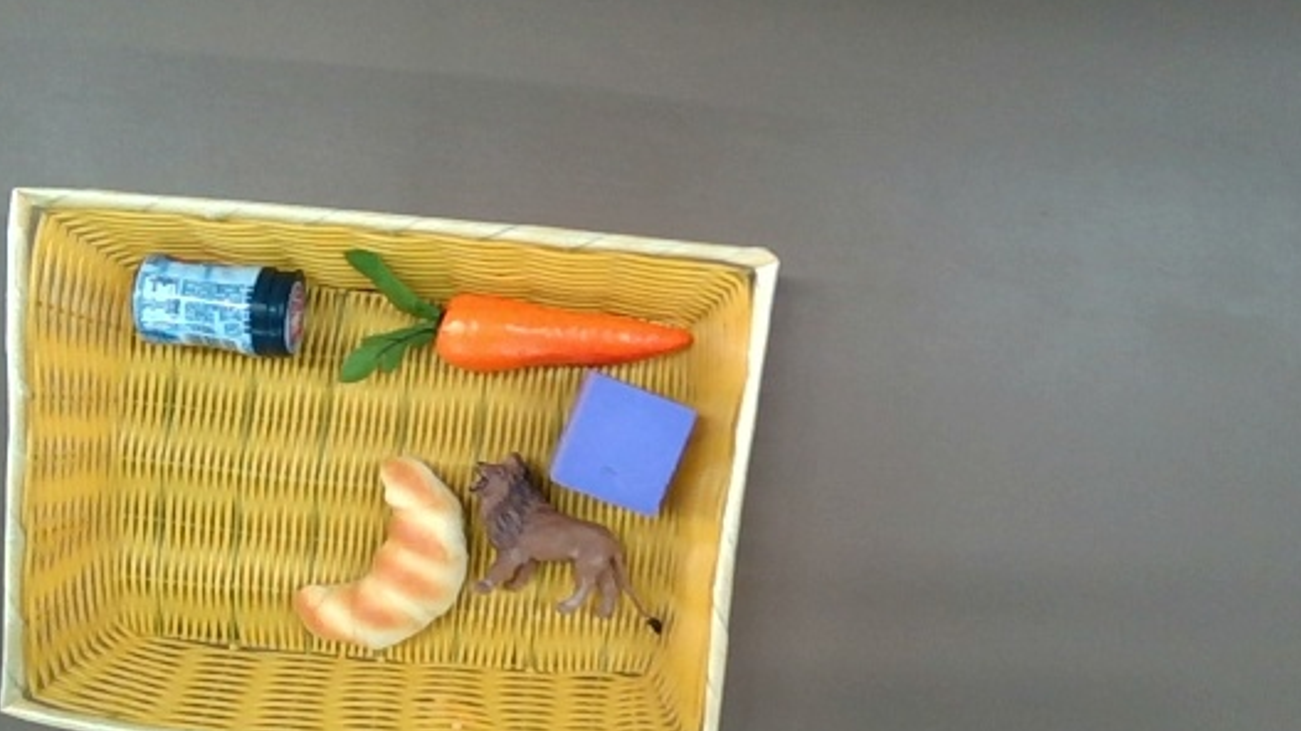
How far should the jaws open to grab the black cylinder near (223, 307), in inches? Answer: 1.7 inches
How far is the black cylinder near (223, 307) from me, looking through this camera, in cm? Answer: 49.8 centimeters
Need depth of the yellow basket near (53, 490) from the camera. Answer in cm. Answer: 51.7 centimeters
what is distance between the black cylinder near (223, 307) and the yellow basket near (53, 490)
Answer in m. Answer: 0.141 meters
